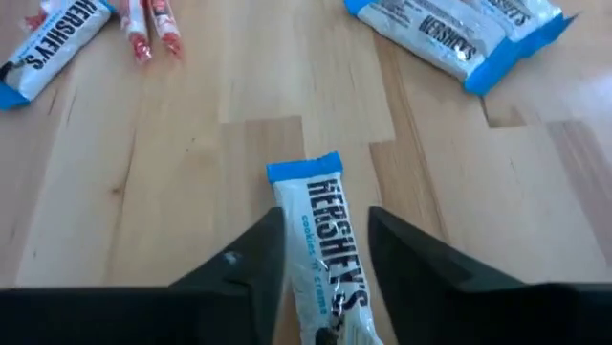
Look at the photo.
Robot: what's my move to the blue-and-white bar near (325, 250) in my own frame, on all axes?
=> 0.2 cm to the left, 1.6 cm down, 0.7 cm forward
